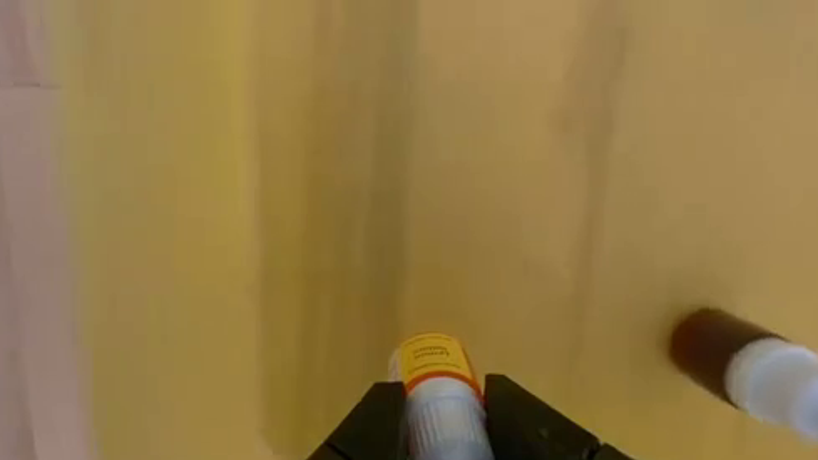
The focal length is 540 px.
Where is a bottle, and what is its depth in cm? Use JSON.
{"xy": [758, 370], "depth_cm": 10.6}
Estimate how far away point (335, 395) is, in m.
0.14
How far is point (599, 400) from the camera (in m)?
0.14
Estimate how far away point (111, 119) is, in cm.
11.6
